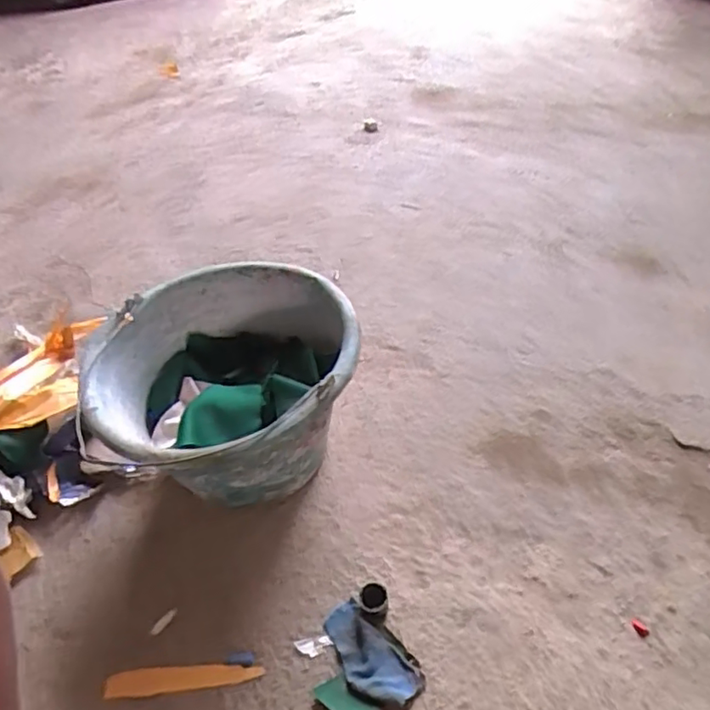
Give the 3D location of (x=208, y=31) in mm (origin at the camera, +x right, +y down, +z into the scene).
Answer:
(-480, -1059, 1975)

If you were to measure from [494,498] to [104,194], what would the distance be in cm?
86.5

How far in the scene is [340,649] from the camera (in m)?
0.506

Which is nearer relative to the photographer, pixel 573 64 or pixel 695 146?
pixel 695 146

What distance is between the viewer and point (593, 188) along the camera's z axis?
3.393ft

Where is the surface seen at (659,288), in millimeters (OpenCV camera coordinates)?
(412, -90, 816)

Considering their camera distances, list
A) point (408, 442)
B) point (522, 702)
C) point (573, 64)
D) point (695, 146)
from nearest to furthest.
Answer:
point (522, 702), point (408, 442), point (695, 146), point (573, 64)

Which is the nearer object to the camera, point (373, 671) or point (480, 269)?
point (373, 671)

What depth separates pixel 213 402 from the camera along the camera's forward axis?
1.914 feet

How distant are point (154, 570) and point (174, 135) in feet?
3.035

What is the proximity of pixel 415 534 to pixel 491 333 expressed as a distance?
0.976 ft

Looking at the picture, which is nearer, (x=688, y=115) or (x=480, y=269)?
(x=480, y=269)

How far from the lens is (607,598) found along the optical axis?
0.531 metres

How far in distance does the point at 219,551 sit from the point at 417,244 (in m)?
0.540

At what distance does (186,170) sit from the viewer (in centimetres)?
113.2

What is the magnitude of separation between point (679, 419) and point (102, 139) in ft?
3.919

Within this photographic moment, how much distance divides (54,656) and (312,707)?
0.773 ft

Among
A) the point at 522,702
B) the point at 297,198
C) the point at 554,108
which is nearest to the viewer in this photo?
the point at 522,702

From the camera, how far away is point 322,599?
0.542 meters

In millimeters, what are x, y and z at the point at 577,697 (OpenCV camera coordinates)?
(175, 270, 475)

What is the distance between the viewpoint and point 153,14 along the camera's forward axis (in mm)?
1930

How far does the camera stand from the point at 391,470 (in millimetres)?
626

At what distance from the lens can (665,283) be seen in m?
0.822
